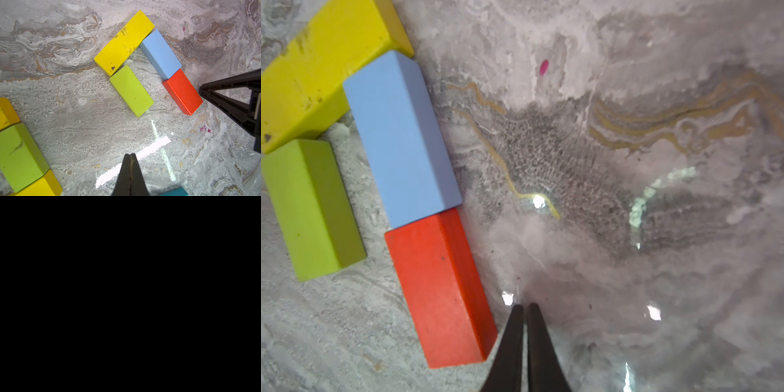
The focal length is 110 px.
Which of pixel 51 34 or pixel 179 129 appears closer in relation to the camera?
pixel 51 34

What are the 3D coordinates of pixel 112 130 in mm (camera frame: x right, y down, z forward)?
(-24, 42, 151)

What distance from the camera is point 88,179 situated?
14.5cm

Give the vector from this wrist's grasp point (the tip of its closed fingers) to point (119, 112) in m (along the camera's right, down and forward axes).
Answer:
(-0.015, -0.031, 0.057)

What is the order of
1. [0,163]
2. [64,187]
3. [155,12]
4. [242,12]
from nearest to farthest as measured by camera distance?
[0,163], [64,187], [155,12], [242,12]

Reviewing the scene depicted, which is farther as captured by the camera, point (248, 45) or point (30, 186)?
point (248, 45)

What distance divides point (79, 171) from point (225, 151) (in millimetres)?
235

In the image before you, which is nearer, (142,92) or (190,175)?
(142,92)

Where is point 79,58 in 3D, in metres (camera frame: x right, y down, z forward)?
(-0.067, -0.049, 0.143)

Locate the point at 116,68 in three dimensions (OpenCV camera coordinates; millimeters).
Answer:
(-17, -34, 139)

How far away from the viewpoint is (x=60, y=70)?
0.14 meters

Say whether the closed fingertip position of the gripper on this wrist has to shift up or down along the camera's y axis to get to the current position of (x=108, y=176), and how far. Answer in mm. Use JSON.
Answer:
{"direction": "down", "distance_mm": 49}

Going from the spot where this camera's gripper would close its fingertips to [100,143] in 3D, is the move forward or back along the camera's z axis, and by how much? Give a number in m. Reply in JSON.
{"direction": "forward", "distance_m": 0.052}

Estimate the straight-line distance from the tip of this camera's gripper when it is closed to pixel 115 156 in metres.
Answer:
0.07

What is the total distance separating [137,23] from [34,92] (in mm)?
152

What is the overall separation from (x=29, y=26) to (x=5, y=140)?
12.4cm

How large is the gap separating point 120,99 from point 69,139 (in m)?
0.08

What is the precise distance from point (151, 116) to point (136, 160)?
8.5 centimetres

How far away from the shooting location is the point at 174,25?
0.562ft

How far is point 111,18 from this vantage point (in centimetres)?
15.1

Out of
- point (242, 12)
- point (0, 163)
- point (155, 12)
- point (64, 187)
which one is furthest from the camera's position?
point (242, 12)

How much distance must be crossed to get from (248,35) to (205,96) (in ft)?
0.50

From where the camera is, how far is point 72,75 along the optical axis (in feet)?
0.46

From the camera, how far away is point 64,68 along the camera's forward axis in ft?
0.46

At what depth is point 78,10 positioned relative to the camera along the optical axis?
0.467ft

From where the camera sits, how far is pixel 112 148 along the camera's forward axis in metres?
0.15

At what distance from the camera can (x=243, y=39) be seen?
200mm
